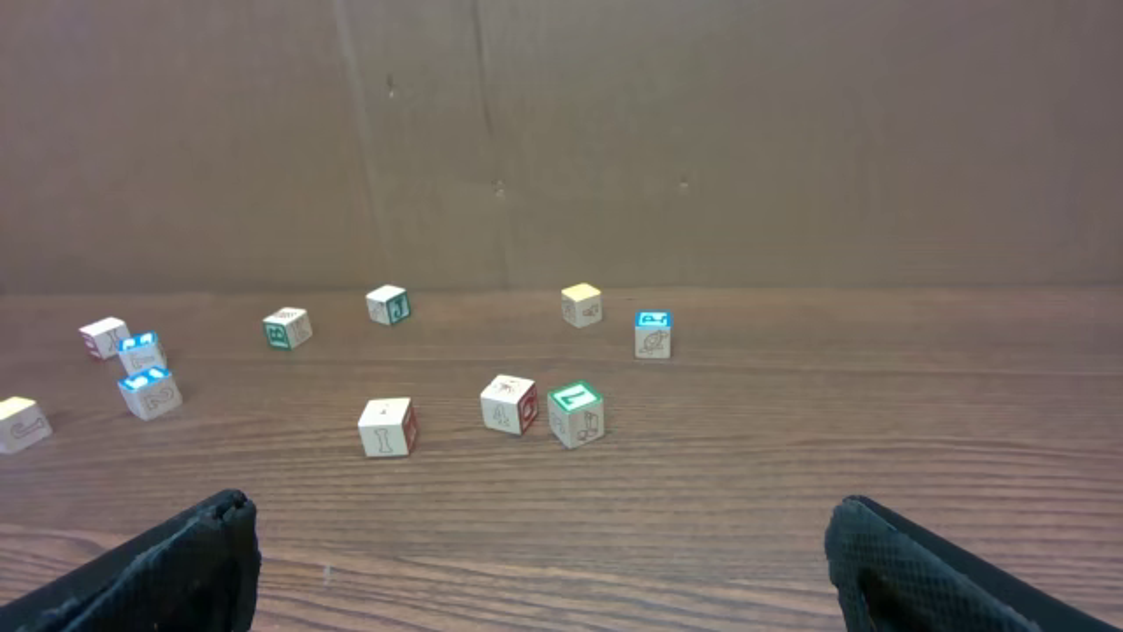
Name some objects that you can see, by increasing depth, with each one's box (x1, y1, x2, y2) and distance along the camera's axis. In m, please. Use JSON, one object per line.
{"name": "green and white block", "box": [547, 381, 605, 449], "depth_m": 0.385}
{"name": "red and white block", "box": [358, 399, 418, 458], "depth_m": 0.389}
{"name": "red and white block", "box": [481, 374, 539, 435], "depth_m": 0.401}
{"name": "blue and white block", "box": [119, 367, 182, 421], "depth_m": 0.462}
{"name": "blue and white block", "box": [635, 311, 674, 358], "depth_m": 0.482}
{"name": "blue and white block", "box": [118, 332, 167, 376], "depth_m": 0.523}
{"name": "yellow and white block", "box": [562, 283, 604, 328], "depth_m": 0.545}
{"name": "green and white block", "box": [263, 307, 312, 349], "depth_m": 0.553}
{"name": "red and white block", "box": [79, 318, 130, 360], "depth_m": 0.559}
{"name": "green and white block", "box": [367, 284, 411, 325], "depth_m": 0.584}

